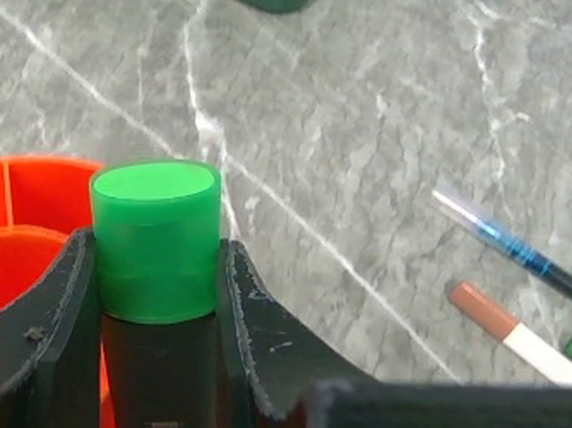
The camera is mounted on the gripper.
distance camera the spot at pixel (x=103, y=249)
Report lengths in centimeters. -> 13.0 cm
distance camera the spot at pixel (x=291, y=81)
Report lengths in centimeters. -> 39.5 cm
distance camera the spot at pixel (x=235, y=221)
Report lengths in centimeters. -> 33.7 cm
